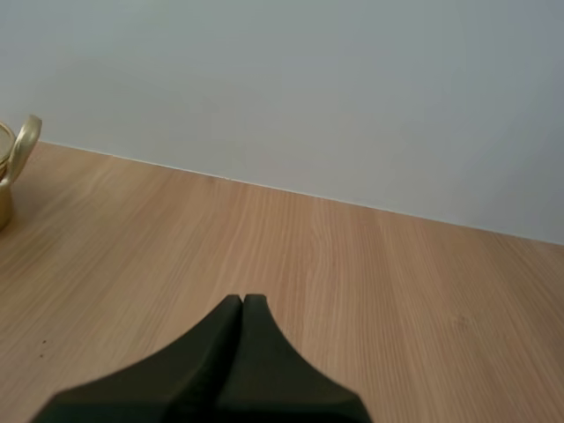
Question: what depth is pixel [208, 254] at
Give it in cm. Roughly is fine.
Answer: 32 cm

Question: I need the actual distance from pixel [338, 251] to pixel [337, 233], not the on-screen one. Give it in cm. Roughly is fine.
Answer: 3 cm

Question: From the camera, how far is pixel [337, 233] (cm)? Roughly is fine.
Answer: 38 cm

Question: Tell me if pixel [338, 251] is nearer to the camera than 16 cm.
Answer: no

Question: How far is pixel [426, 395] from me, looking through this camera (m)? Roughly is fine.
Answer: 0.24 m

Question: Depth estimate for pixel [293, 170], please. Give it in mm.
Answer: 417 mm

